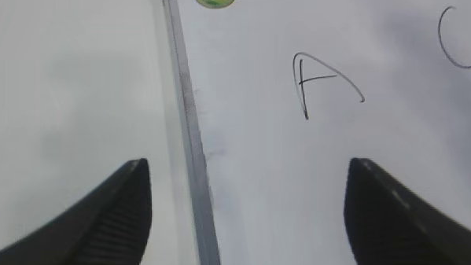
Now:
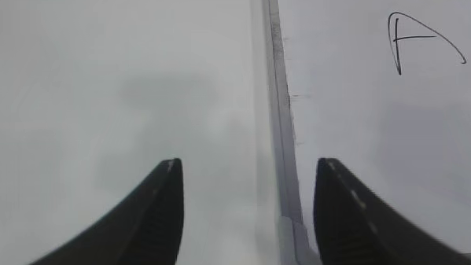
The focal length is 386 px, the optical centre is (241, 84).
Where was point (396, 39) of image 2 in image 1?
[301, 82]
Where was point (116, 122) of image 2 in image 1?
[15, 211]
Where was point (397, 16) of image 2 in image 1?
[301, 57]
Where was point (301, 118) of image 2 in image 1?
[217, 179]
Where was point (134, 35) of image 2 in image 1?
[29, 101]
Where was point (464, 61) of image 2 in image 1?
[362, 100]
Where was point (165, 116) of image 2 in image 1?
[72, 197]
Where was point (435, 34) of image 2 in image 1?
[336, 74]
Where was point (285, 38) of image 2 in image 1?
[195, 90]
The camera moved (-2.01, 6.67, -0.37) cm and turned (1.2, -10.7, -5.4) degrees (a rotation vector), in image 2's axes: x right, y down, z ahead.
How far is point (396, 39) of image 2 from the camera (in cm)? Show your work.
In image 1: (301, 82)
Lens distortion: small
Without the rotation = (301, 82) rotated by (-1.2, 10.7, 5.4) degrees = (377, 100)
Parallax in y = 100 - 39 = 61 px
Pixels from centre = 100 - 84 = 16 px
Depth = (focal length * move down - pixels from centre * move ahead) / parallax = (386 * 6.67 - 16 * (-0.37)) / 61 = (2574.62 - (-5.92)) / 61 = 2580.54 / 61 = 42.3 cm
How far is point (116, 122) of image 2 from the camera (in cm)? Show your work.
In image 1: (15, 211)
Lens distortion: small
Without the rotation = (15, 211) rotated by (-1.2, 10.7, 5.4) degrees = (92, 192)
Parallax in y = 192 - 122 = 70 px
Pixels from centre = 192 - 84 = 108 px
Depth = (focal length * move down - pixels from centre * move ahead) / parallax = (386 * 6.67 - 108 * (-0.37)) / 70 = (2574.62 - (-39.96)) / 70 = 2614.58 / 70 = 37.4 cm
